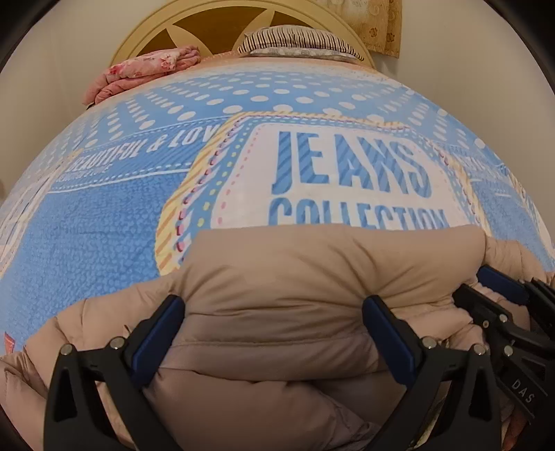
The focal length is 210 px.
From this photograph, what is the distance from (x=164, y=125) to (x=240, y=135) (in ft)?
0.48

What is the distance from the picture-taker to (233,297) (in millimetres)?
87

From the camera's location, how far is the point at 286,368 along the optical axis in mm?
77

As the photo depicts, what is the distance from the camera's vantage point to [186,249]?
13.4 cm

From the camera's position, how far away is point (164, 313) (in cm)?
8.2

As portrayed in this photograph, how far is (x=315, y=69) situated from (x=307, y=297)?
718mm

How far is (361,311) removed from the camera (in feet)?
0.31

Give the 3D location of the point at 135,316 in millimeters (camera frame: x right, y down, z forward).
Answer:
(-74, 43, 92)

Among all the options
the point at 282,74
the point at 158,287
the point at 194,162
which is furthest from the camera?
the point at 282,74

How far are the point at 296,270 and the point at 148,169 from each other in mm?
193

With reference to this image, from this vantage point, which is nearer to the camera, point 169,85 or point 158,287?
point 158,287

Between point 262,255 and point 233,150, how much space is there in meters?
0.15

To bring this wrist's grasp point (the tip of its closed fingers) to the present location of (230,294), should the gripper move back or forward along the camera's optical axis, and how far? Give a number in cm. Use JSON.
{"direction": "back", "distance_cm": 4.3}

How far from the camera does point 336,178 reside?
0.17 m

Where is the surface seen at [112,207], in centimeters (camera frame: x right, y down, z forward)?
(-15.0, -2.7, 15.8)

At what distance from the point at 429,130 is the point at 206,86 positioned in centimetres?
47.5

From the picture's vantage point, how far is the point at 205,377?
72 millimetres

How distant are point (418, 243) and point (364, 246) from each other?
0.04 metres

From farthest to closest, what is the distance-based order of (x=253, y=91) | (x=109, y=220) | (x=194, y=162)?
(x=253, y=91) → (x=194, y=162) → (x=109, y=220)

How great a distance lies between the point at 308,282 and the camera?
0.09 m

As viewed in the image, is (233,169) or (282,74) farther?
(282,74)

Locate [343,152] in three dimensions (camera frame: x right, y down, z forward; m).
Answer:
(0.075, -0.087, 0.198)

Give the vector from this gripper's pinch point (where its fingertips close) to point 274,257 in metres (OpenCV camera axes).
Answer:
(0.002, -0.026, -0.038)

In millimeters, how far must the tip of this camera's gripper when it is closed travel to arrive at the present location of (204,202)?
84

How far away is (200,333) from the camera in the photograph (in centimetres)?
8.3

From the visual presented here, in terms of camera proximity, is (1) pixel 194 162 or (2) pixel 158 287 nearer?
(2) pixel 158 287

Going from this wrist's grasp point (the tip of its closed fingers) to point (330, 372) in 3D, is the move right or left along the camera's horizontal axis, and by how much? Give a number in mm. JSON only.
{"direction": "right", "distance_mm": 26}
